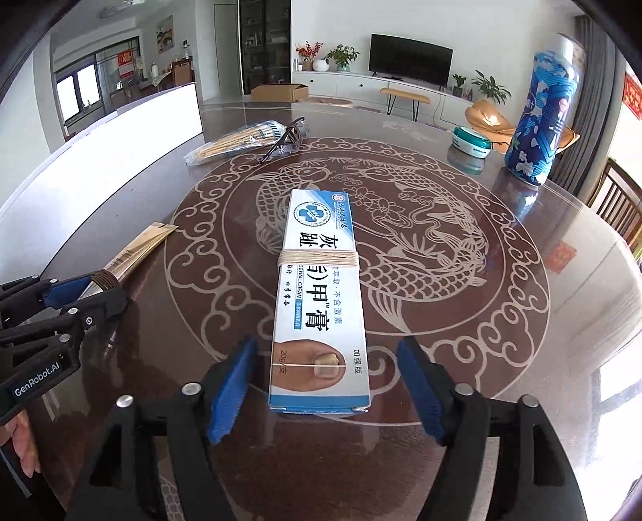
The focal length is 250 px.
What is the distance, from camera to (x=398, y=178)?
245mm

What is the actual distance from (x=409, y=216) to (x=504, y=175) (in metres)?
0.258

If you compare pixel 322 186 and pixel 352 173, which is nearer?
pixel 322 186

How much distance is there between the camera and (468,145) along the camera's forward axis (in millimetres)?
312

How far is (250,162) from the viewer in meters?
0.261

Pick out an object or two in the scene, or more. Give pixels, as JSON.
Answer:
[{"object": "bottle", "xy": [541, 116]}]

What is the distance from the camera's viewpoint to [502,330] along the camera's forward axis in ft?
0.436

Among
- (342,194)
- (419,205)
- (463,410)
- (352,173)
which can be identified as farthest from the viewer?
(352,173)

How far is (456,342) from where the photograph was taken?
130mm

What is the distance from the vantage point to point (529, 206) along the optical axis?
0.798 feet

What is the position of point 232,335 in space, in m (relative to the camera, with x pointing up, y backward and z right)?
(-0.034, -0.130, -0.053)

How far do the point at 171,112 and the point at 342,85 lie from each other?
273.9 cm

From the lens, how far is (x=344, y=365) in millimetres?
99

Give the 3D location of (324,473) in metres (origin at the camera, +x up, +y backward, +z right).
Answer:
(-0.091, -0.086, -0.001)

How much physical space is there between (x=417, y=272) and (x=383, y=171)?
145 mm

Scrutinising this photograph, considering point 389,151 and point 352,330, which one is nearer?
point 352,330

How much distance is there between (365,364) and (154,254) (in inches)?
7.05

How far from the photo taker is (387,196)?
8.63 inches
